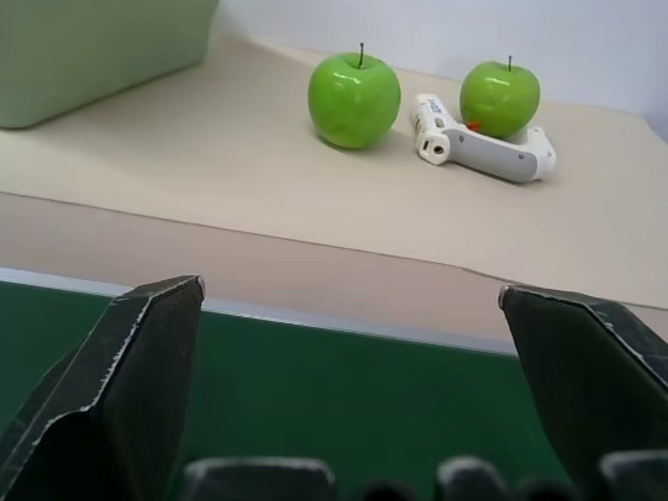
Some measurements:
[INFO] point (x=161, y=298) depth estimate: 7.7 cm
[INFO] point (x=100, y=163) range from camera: 30.7 cm
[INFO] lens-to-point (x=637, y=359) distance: 6.5 cm
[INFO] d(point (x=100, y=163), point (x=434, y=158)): 24.4 cm
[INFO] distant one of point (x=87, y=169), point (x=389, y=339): point (x=87, y=169)
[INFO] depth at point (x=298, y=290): 25.1 cm
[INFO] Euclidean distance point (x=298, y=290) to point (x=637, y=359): 19.5 cm
